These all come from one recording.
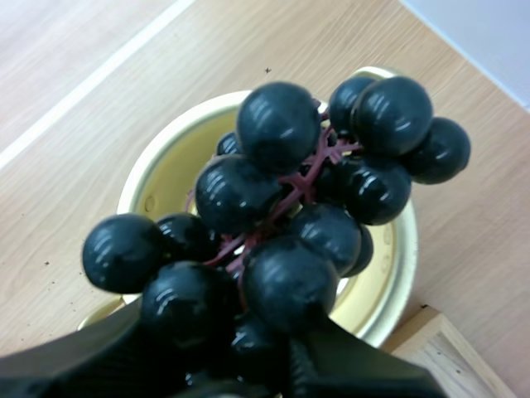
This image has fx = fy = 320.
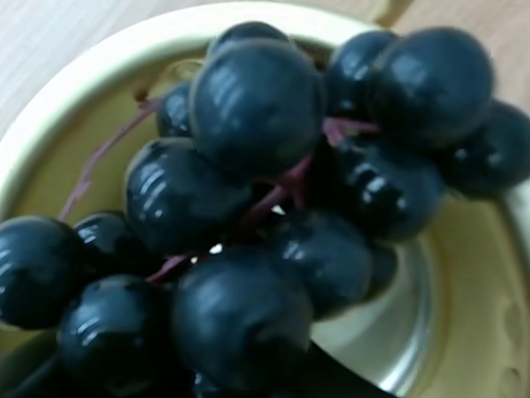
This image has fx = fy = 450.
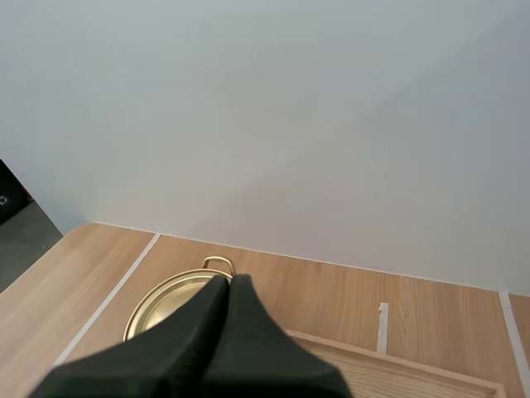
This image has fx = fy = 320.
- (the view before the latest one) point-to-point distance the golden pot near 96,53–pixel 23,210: 5 centimetres.
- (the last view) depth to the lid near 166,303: 44 centimetres.
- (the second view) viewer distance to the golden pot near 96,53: 12 centimetres.
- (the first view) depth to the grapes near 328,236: 9 centimetres.
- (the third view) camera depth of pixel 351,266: 54 centimetres.
